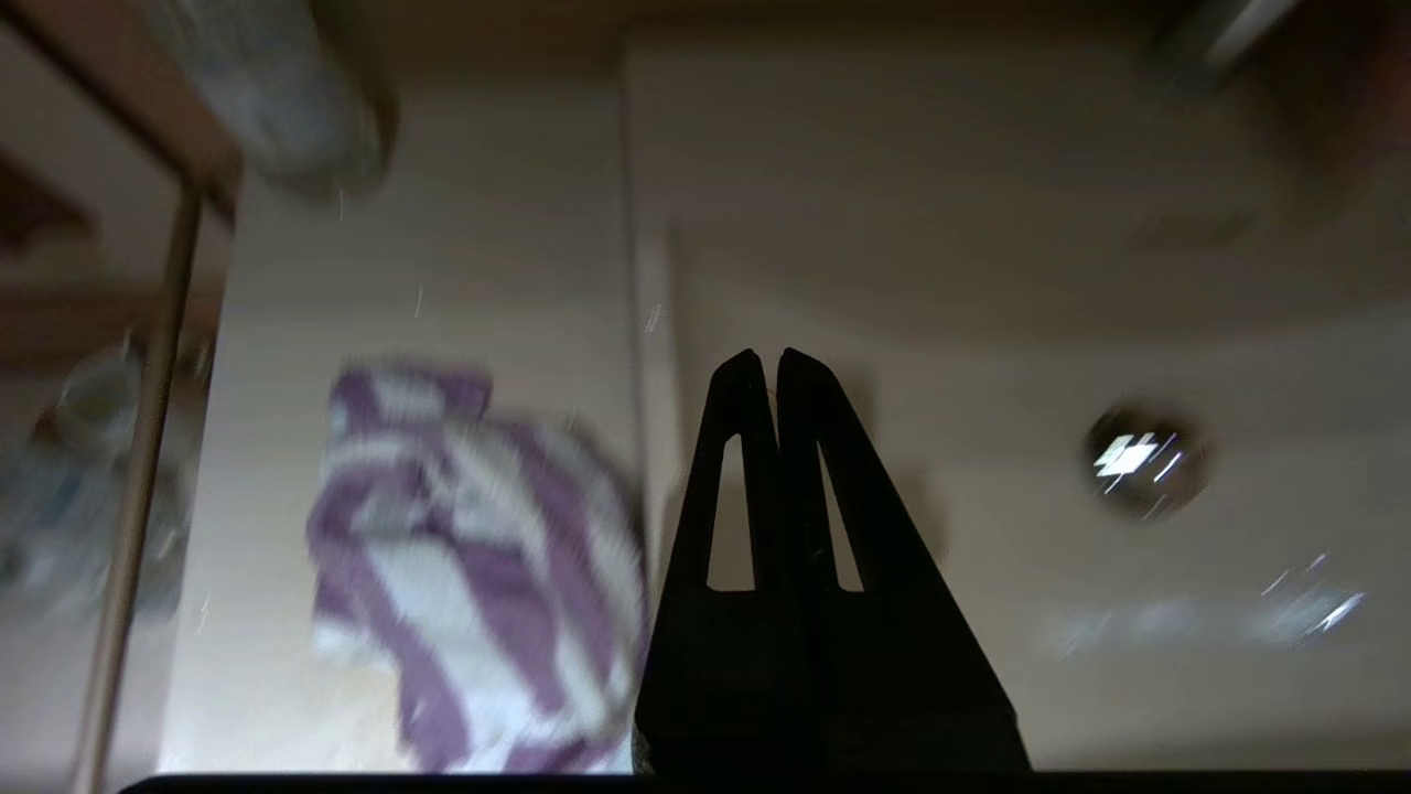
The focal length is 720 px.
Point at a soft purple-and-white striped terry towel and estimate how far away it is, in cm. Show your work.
Position in the image: (472, 538)
Endpoints: (318, 567), (642, 567)
Apparent size = 642 − 318 = 324 px
Actual size ≈ 12.3 cm
Depth = focal length × actual size ÷ apparent size = 720 × 12.3 ÷ 324 = 27.3 cm
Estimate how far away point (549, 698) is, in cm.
27.7
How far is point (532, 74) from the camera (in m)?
0.43
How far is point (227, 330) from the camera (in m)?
0.39
